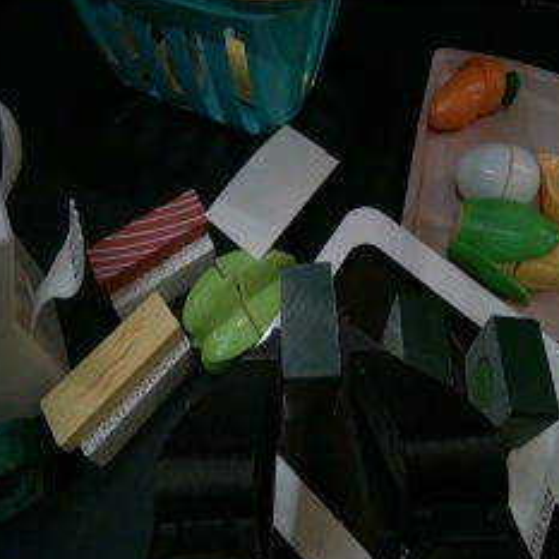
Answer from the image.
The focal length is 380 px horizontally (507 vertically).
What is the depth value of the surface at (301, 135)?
12.1 in
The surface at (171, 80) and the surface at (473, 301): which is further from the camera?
the surface at (171, 80)
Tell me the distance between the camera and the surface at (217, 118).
12.8 in
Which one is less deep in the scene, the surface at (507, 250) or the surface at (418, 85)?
the surface at (507, 250)
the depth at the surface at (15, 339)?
7.1 in
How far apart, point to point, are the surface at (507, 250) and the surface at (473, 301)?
1.6 in
